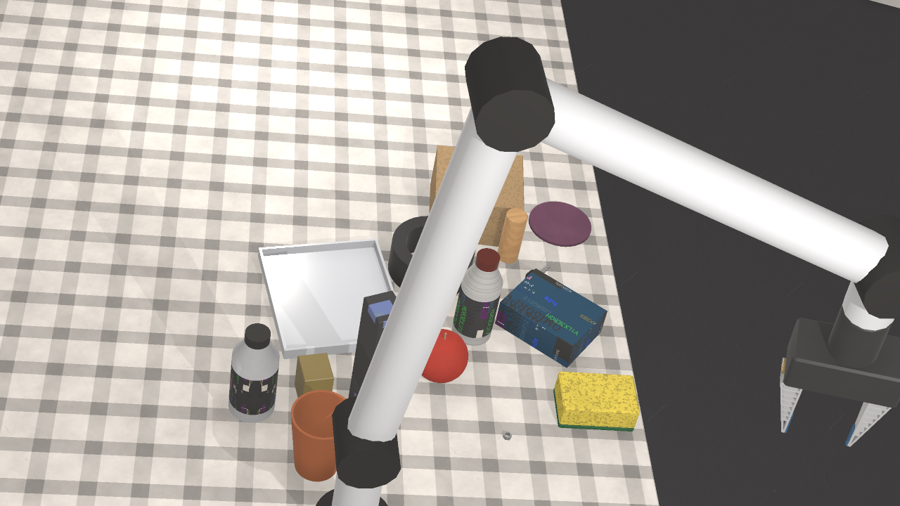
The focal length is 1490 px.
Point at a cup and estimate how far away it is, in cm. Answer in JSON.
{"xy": [317, 424], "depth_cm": 177.1}
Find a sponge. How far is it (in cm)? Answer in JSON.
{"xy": [595, 401], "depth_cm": 186.7}
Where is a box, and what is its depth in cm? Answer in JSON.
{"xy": [550, 318], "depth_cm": 195.4}
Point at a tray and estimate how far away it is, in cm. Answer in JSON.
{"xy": [321, 292], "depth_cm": 198.1}
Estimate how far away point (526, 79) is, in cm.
124.8
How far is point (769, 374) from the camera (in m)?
2.99
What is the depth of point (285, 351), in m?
1.88
